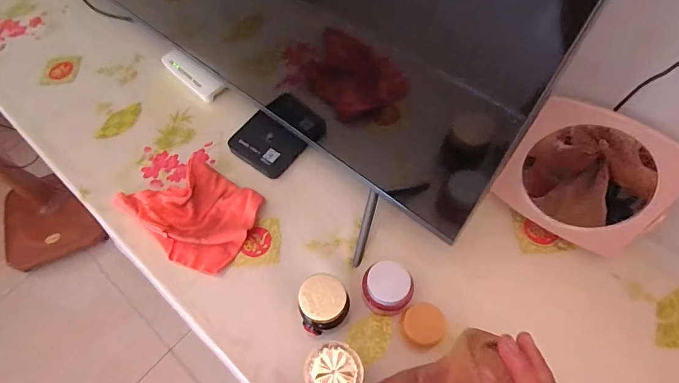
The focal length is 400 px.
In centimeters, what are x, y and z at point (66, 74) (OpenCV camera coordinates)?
(-56.5, -24.1, 79.5)

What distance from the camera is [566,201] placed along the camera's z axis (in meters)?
0.80

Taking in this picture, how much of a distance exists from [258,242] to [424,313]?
25.6cm

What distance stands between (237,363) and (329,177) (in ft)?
0.99

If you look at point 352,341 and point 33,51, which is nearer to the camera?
point 352,341

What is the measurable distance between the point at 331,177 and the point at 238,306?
241 millimetres

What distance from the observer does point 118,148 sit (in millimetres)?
699

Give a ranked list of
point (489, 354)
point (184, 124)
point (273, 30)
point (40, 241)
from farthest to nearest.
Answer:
point (40, 241)
point (273, 30)
point (184, 124)
point (489, 354)

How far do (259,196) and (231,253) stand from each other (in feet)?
0.32

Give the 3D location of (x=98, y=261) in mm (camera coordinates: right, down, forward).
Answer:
(-970, 280, 1541)

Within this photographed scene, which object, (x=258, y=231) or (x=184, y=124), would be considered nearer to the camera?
(x=258, y=231)

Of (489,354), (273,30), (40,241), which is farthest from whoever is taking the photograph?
(40,241)

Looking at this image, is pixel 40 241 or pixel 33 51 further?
pixel 40 241

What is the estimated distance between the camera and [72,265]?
147.4 centimetres

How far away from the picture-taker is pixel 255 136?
657 mm

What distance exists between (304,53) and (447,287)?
20.07 inches

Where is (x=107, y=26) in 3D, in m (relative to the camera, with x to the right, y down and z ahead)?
(-0.597, -0.422, 0.996)

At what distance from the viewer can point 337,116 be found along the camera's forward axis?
0.72 m

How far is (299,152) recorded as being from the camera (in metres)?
0.65

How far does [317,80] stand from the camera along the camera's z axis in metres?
0.70

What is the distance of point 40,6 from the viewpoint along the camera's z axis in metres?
0.89

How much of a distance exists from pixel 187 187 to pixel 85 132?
0.26 m

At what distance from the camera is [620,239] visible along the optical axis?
0.52m
